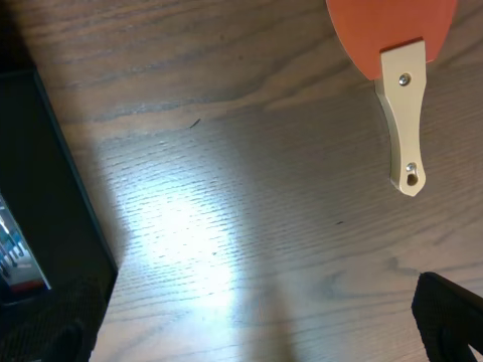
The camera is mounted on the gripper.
Tell me the up/down offset of the orange scraper relative to the end effector's line of sight in the wrist image.

0.07 m up relative to the gripper axis.

How much does the wrist need to advance for the fingertips to be even with the orange scraper?

Around 0.18 m to go.

For the orange scraper, what's the left/right correction for the gripper?

About 0.10 m to the right, I think.

